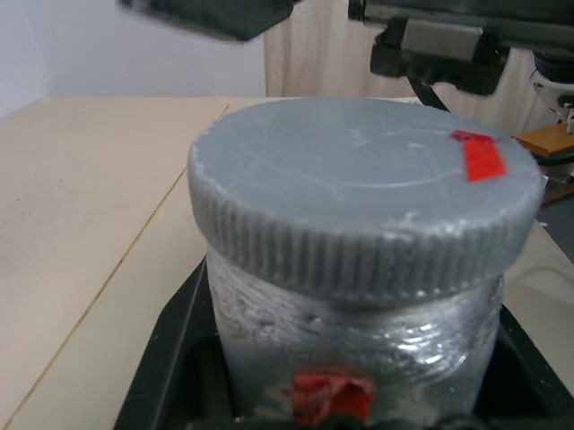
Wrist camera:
Estimate the distance that separates the surface at (564, 294) and the surface at (116, 288). Report lengths in metres. Answer: 0.369
closer one? the surface at (113, 268) / the surface at (194, 303) Answer: surface at (194, 303)
which is nearer, the surface at (568, 278) or the surface at (165, 213) Answer: surface at (568, 278)
